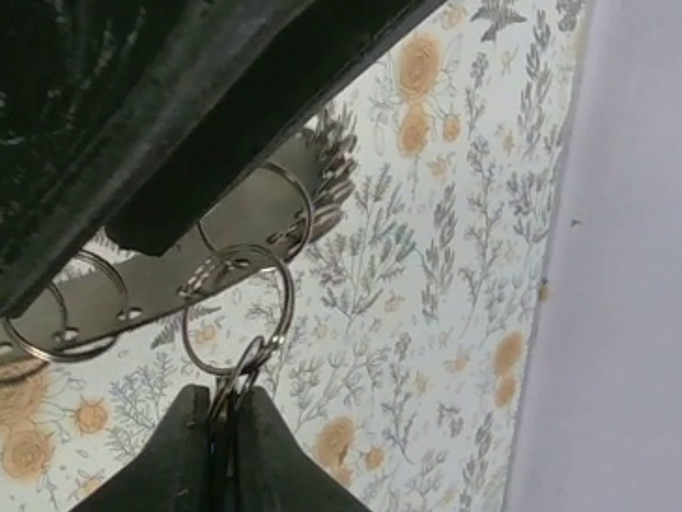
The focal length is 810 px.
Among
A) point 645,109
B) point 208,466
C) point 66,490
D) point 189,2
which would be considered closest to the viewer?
point 189,2

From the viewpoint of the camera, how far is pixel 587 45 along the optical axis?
656 mm

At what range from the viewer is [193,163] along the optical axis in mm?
130

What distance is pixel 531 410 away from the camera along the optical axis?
0.782 meters

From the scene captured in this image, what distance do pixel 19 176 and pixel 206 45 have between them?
28 mm

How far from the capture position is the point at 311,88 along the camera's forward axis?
0.407ft

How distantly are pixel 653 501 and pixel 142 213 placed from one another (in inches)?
27.09

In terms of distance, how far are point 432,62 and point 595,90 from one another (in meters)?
0.203

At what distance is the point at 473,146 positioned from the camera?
0.591m

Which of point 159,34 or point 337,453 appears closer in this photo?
point 159,34

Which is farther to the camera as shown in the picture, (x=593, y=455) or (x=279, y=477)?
(x=593, y=455)

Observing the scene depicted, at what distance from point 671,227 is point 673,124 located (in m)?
0.078

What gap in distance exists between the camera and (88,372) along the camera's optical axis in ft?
1.359

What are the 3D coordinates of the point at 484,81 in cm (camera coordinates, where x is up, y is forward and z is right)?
(11.9, 57.7, 9.5)

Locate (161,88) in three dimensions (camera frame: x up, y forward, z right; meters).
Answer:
(0.017, 0.080, -0.018)

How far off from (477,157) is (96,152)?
1.742 feet

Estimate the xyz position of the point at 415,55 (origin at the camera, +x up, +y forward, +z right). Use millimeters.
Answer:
(124, 520, 44)

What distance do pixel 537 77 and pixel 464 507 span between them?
0.384m

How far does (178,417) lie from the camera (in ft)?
0.380

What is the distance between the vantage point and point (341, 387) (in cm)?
57.0

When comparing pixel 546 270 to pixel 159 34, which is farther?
pixel 546 270

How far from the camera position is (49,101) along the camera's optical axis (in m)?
0.084

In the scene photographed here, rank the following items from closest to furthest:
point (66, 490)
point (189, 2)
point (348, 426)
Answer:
1. point (189, 2)
2. point (66, 490)
3. point (348, 426)
